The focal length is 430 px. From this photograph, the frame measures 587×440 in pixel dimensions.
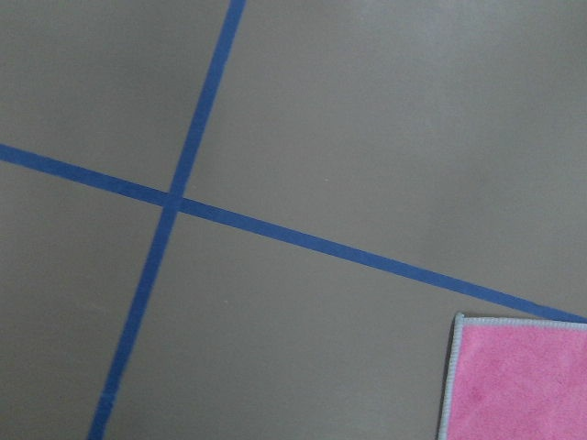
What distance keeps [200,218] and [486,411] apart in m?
0.278

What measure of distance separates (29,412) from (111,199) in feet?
0.490

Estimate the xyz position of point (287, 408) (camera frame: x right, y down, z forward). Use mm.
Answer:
(-4, 137, 313)

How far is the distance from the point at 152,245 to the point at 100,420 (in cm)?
12.3

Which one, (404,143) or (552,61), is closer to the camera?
(404,143)

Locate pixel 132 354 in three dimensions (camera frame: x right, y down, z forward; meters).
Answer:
(-0.109, 0.090, 0.289)

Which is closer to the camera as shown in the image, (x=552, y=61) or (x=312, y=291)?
(x=312, y=291)

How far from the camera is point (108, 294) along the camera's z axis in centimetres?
28.5

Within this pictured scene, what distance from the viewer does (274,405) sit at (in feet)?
1.020

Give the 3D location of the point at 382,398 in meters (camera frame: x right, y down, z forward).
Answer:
(0.069, 0.137, 0.329)

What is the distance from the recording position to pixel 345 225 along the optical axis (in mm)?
317

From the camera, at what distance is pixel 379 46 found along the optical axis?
1.041 feet

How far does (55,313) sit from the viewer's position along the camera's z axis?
279mm

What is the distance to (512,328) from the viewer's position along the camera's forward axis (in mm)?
350

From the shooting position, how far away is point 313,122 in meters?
0.309

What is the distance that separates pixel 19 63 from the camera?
10.59 inches

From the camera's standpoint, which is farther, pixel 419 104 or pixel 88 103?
pixel 419 104

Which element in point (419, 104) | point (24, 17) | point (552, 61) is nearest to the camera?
point (24, 17)

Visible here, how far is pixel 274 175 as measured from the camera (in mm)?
305

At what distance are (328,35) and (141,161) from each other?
0.528 feet

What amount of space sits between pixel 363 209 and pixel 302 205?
4.7cm

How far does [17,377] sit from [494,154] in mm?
380

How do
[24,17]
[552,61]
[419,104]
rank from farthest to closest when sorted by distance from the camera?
[552,61] > [419,104] > [24,17]
